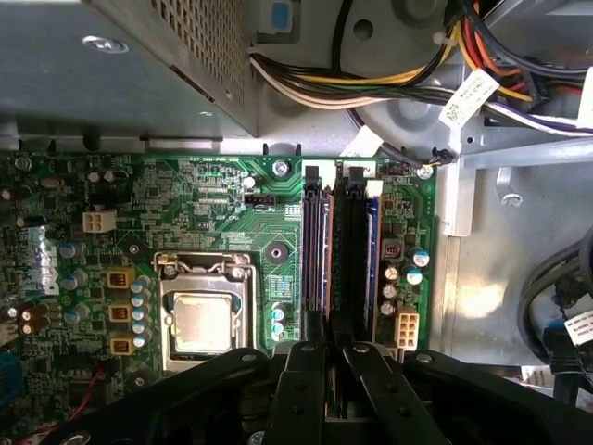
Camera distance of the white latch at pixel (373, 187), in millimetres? Roughly 165 millimetres
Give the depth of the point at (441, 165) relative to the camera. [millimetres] Roughly 183 millimetres
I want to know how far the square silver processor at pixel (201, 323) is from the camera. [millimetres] Roughly 192 millimetres
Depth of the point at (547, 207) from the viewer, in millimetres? Roughly 201 millimetres
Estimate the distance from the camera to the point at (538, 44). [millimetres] Roughly 151 millimetres
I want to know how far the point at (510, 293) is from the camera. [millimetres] Roughly 208 millimetres
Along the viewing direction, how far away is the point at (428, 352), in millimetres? Roughly 116 millimetres
